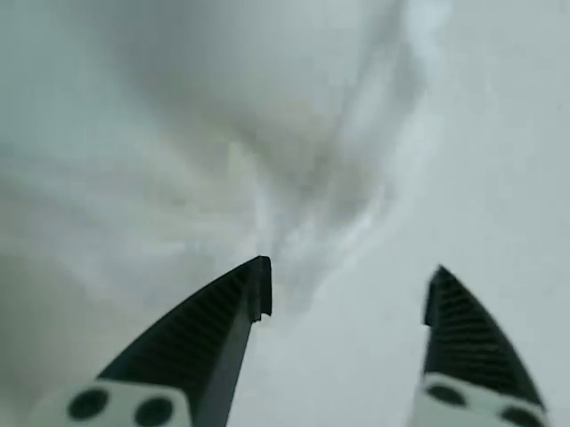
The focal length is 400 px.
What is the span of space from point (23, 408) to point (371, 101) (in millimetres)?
212

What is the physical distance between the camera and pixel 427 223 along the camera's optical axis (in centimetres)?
16.1

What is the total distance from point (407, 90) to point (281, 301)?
0.321 feet

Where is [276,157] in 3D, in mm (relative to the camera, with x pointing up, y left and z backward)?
(21, 6, -153)

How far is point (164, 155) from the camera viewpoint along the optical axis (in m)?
0.152

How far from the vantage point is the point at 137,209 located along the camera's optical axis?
0.159 m

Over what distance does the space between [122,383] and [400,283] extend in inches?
4.74

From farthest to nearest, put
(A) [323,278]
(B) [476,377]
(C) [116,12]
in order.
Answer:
(A) [323,278] → (C) [116,12] → (B) [476,377]

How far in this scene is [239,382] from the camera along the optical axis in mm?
185

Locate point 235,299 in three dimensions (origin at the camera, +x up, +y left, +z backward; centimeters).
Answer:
(-2.4, 1.6, -11.1)

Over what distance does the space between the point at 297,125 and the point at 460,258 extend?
3.37 inches

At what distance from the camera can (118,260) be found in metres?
0.166

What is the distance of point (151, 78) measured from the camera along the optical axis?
14.4 cm

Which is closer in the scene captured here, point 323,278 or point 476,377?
point 476,377

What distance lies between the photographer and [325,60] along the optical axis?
14.2cm

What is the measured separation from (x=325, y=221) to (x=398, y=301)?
48mm

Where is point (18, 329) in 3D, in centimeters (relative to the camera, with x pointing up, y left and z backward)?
(-5.1, 12.1, -17.6)

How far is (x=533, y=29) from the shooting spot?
0.456ft

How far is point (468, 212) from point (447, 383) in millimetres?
96

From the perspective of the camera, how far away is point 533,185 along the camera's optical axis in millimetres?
156

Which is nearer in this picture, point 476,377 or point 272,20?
point 476,377

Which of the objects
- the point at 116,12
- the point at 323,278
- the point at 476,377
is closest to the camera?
the point at 476,377

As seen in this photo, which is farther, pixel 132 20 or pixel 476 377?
pixel 132 20
